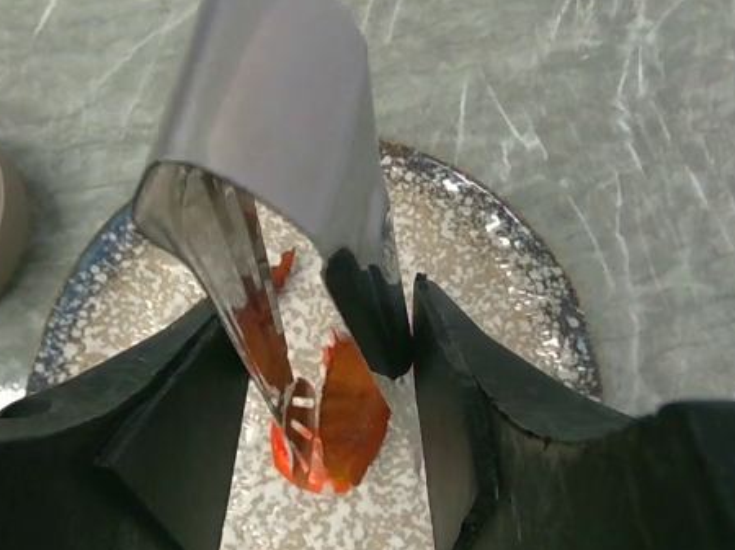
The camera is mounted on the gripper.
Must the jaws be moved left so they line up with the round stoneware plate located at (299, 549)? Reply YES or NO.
YES
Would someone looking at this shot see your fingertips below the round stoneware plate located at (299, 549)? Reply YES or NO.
NO
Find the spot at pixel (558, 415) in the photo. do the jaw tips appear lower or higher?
higher
